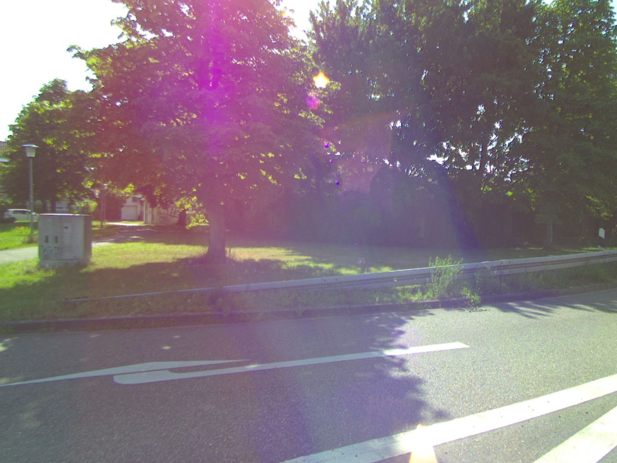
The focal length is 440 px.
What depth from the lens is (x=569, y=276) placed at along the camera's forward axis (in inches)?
382

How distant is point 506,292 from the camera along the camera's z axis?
8.50m

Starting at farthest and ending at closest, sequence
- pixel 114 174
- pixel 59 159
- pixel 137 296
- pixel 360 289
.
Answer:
pixel 59 159
pixel 114 174
pixel 360 289
pixel 137 296

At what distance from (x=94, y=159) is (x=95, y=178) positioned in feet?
5.24

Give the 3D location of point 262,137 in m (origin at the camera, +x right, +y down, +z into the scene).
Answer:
(-1.00, -2.00, 9.72)

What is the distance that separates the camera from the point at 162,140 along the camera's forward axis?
9.50 meters

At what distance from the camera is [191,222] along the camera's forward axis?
46.3 ft

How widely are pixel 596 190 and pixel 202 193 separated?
14.8m

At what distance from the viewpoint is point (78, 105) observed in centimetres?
1017

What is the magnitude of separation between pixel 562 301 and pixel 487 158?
11.9 m

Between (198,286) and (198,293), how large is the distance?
3.12ft

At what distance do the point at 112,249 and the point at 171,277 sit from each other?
7305mm

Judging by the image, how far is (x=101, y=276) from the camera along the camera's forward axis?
959 cm

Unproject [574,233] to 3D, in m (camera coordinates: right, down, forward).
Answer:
(15.18, 0.13, 23.64)

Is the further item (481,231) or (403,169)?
(481,231)

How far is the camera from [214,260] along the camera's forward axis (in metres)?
11.9

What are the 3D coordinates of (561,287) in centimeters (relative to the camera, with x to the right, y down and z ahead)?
(551, 119, 906)

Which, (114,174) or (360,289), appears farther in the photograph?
(114,174)

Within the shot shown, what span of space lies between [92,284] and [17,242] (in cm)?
1267

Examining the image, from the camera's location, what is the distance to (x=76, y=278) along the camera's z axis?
9.39m

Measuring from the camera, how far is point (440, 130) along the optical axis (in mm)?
19014

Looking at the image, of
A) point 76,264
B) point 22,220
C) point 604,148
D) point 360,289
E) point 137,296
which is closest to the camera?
point 137,296

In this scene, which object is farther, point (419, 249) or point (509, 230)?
point (509, 230)
